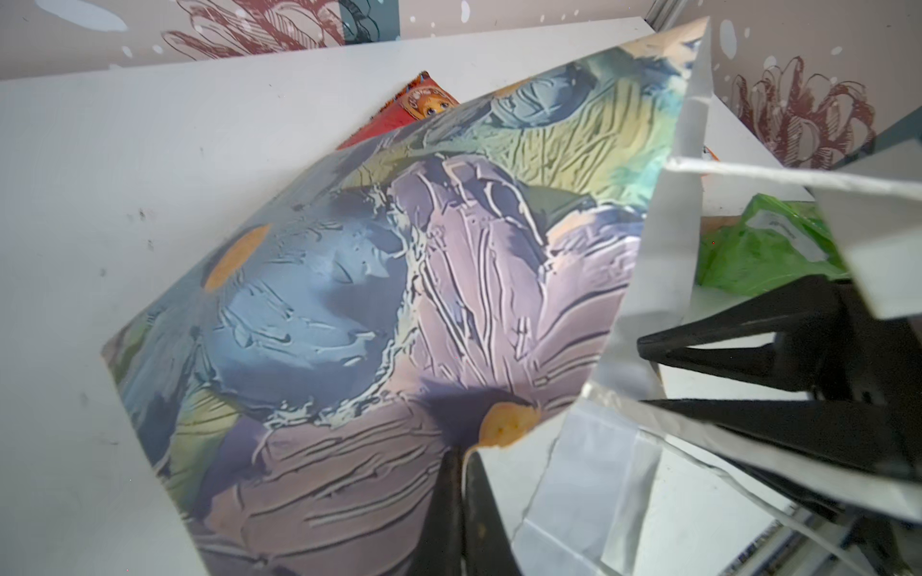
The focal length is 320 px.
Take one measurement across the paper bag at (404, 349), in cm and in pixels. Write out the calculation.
True span ≈ 19.0 cm
Edge pixels: (189, 534), (677, 116)
Span in the image = √((677 - 189)² + (534 - 116)²) = 643 px
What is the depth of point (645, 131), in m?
0.10
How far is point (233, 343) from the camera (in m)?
0.12
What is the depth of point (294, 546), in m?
0.09
